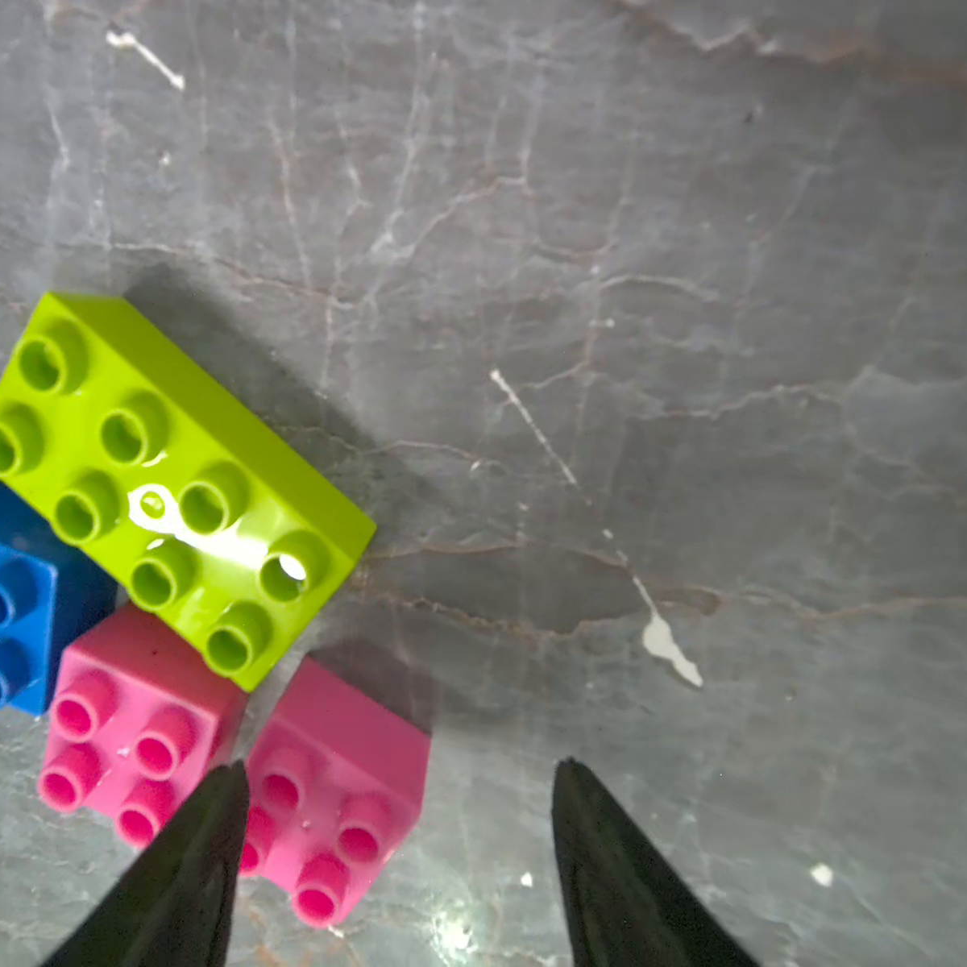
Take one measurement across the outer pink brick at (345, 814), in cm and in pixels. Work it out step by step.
Real size ≈ 3.1 cm
Edge pixels: (250, 753), (397, 848)
Size in the image = √((397 - 250)² + (848 - 753)²) = 175 px
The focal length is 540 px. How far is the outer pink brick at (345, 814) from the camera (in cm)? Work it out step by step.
Distance = focal length · real size / size in the image = 540 · 3.1 / 175 = 9.6 cm
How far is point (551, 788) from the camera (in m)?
0.113
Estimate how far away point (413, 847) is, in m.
0.122
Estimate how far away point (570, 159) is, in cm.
8.6
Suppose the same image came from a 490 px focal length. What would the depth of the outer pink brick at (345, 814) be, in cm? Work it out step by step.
Distance = focal length · real size / size in the image = 490 · 3.1 / 175 = 8.7 cm
